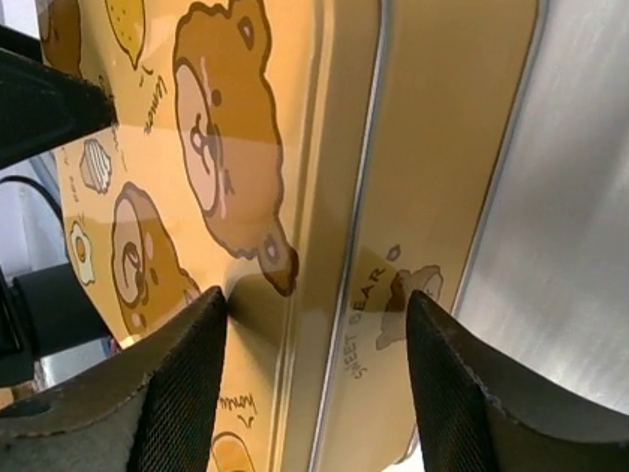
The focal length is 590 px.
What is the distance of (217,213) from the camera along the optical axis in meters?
0.142

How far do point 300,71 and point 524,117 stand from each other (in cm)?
6.1

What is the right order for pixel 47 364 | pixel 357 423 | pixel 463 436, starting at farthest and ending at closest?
pixel 47 364, pixel 357 423, pixel 463 436

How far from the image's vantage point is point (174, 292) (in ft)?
0.594

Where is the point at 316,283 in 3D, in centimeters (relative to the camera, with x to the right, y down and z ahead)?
(0.1, 1.0, 12.4)

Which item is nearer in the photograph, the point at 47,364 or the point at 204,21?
the point at 204,21

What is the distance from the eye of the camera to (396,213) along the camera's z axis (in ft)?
0.415

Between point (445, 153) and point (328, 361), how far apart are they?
0.056 meters

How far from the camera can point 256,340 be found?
0.466 feet

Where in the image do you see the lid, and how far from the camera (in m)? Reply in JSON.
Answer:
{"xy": [220, 101], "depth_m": 0.127}

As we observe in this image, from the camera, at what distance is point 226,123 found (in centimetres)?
12.7

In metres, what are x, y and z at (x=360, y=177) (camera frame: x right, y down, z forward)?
(0.009, -0.011, 0.115)

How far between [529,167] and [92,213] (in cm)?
17.0

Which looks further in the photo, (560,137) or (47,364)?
(47,364)

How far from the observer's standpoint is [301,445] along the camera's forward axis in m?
0.152

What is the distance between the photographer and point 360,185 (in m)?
0.116

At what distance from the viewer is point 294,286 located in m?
0.123

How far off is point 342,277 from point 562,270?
0.175 feet
